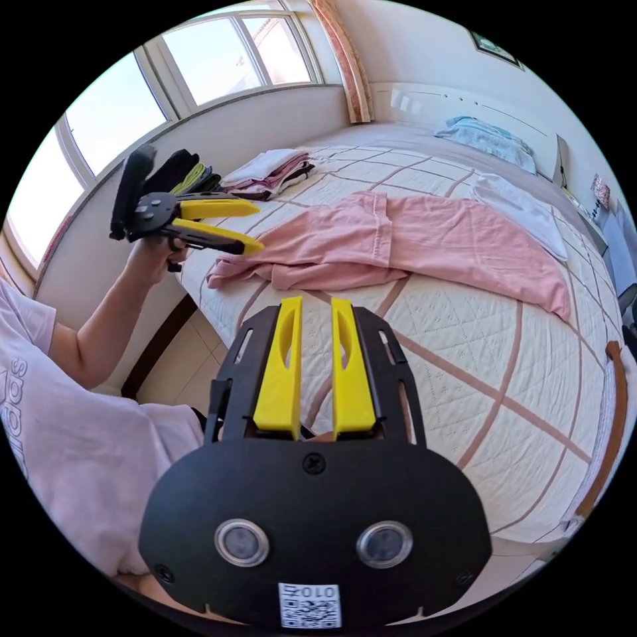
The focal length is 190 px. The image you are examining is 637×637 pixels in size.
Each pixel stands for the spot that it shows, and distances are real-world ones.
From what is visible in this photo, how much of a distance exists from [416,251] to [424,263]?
0.034m

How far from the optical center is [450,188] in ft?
1.272

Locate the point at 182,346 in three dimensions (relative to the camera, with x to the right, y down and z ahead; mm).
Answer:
(-1109, 172, 1264)

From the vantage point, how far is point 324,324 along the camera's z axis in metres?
0.272

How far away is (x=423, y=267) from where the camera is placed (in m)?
0.257

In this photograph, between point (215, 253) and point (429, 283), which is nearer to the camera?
point (429, 283)

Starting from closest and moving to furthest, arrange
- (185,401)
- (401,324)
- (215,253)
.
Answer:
(401,324), (215,253), (185,401)

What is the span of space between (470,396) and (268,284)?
0.366m

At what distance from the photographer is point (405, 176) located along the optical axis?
0.459m

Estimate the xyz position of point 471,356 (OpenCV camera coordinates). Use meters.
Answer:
(0.203, 0.041, 0.196)

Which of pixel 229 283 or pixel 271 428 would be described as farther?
pixel 229 283

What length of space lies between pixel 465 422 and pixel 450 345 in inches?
4.02

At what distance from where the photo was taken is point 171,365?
120.4 cm

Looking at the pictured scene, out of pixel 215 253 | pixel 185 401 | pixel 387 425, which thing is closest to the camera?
pixel 387 425

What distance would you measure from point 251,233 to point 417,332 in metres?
0.459

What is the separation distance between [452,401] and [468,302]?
0.492 feet

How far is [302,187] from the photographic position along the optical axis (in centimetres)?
53.7

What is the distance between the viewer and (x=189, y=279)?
0.489m

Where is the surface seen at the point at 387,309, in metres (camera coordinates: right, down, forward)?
(0.097, -0.023, 0.255)

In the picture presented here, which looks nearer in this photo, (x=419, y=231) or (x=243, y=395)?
(x=243, y=395)

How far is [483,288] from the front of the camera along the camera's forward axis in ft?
0.753

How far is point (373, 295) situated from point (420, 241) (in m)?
0.146

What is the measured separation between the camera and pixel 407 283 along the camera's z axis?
0.875ft
